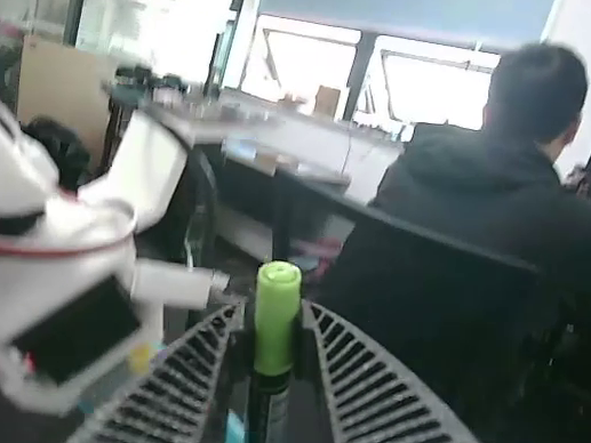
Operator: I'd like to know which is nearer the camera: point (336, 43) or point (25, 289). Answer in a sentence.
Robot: Comparing how far point (336, 43) and point (25, 289) are from the camera, the nearer is point (25, 289).
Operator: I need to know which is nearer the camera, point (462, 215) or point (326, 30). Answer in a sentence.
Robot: Looking at point (462, 215) and point (326, 30), the camera sits closer to point (462, 215).
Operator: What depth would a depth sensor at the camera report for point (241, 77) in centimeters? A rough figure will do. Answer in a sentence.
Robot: The depth of point (241, 77) is 273cm.
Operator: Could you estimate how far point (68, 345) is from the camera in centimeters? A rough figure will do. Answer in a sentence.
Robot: The camera sees point (68, 345) at a depth of 14cm.
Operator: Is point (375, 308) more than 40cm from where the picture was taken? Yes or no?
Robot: Yes.
